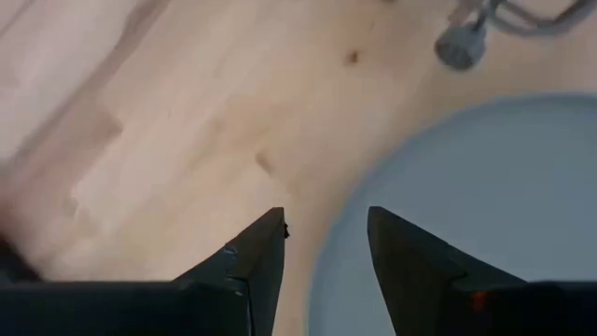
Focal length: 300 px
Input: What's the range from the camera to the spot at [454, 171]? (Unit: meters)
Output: About 0.20 m.
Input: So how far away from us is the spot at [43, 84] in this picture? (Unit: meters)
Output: About 0.22 m.
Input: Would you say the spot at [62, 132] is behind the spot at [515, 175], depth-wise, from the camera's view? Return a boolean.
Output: True
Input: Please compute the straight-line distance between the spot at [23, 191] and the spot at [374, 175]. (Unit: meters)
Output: About 0.26 m.
